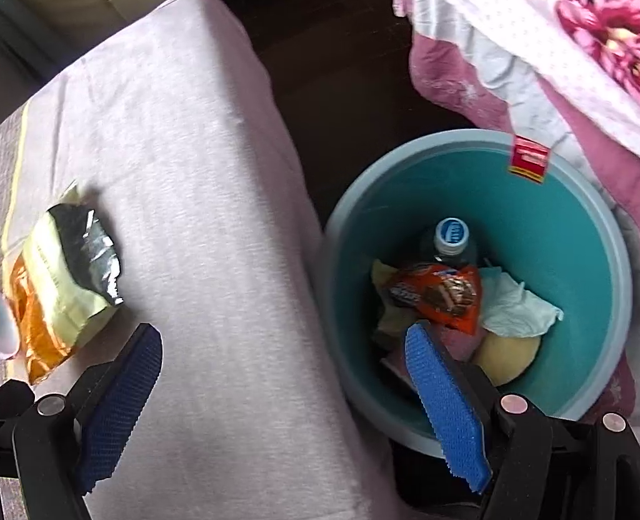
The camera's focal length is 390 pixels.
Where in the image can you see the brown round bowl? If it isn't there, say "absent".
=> absent
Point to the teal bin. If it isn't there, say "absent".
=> [572, 226]
